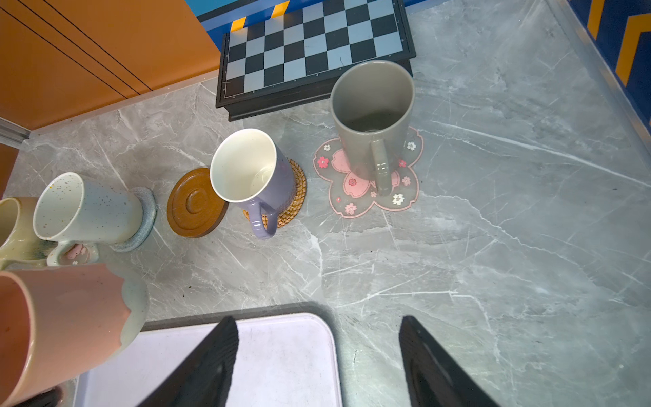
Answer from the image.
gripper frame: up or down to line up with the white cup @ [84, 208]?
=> Down
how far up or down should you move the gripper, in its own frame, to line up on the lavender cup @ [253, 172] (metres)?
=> 0.035 metres down
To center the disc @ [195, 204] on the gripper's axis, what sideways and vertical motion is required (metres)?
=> 0.195 metres left and 0.091 metres down
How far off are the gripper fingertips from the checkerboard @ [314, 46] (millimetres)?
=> 387 millimetres
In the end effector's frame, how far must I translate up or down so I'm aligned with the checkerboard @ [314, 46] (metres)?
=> 0.124 metres up
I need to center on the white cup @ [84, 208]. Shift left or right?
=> Left
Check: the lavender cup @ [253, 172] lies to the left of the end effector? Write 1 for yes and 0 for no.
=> 1
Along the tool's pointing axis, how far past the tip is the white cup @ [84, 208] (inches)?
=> 8.2 inches
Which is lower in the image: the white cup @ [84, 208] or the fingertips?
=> The fingertips
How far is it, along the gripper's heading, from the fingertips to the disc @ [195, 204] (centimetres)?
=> 26.8 centimetres
